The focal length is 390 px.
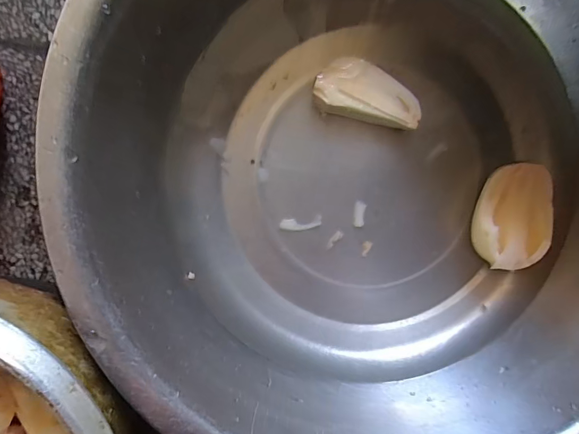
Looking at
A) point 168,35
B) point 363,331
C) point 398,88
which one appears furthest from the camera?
point 363,331

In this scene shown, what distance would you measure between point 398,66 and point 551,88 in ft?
0.429

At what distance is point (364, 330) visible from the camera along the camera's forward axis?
1.154ft

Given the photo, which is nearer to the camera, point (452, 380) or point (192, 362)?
point (192, 362)

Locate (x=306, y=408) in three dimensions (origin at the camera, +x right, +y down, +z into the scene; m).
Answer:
(0.013, 0.149, 0.300)

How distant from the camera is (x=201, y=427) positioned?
0.781 feet

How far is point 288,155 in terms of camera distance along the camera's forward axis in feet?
1.100

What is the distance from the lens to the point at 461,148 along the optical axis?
34.1 cm

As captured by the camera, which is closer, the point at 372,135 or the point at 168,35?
the point at 168,35

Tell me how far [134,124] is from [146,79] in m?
0.032

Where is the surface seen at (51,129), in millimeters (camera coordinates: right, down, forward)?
(-133, -49, 215)

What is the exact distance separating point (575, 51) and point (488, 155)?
0.100m

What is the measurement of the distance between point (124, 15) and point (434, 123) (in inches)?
9.94

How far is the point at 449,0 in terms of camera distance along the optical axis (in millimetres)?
318

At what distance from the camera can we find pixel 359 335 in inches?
13.82

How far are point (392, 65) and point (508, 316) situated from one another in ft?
0.796

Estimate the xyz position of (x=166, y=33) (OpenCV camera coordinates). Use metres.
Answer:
(-0.084, -0.125, 0.262)

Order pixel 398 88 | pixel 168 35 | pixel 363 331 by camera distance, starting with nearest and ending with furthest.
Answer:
pixel 168 35 → pixel 398 88 → pixel 363 331

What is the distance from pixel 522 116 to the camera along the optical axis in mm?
336

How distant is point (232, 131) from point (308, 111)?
67 millimetres

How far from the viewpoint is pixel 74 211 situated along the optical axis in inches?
8.82

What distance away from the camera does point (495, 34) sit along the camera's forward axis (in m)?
0.326

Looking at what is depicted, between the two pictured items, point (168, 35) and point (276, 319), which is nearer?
point (168, 35)
